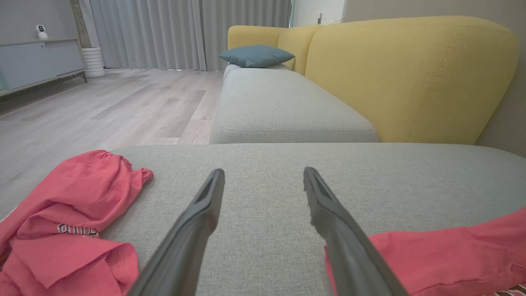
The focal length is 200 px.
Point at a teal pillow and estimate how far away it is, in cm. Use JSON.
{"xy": [260, 56], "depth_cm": 157.7}
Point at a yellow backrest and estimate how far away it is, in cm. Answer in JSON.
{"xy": [419, 70], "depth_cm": 56.5}
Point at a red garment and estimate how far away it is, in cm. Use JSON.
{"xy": [63, 262], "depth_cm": 17.5}
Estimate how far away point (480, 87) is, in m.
0.535
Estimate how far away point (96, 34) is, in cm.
298.5
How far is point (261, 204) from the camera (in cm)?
27.4
